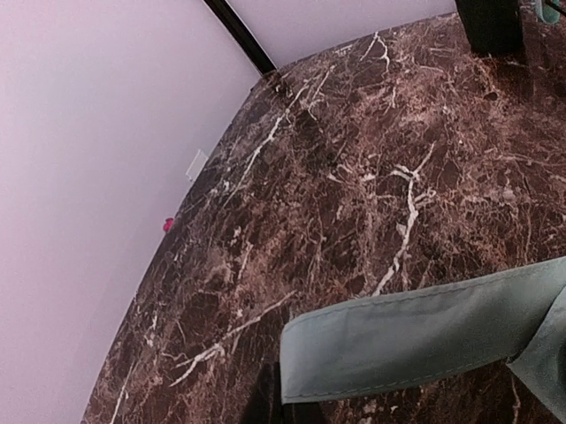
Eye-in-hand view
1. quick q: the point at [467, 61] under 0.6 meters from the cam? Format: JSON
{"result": true}
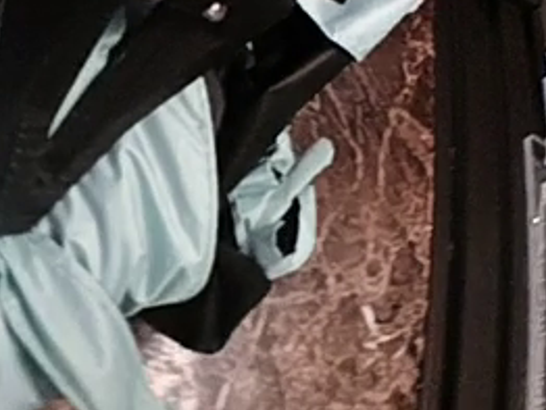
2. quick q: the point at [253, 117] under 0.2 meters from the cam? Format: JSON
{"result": true}
